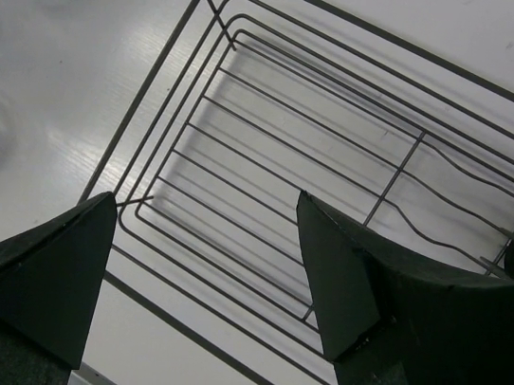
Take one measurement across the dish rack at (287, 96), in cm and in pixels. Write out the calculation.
True span ≈ 26.6 cm
Edges: (227, 362), (400, 38)
Span in the image = √((400 − 227)² + (362 − 38)²) = 367 px
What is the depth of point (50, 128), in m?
0.410
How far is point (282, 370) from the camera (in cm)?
37.4
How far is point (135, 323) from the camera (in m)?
0.400
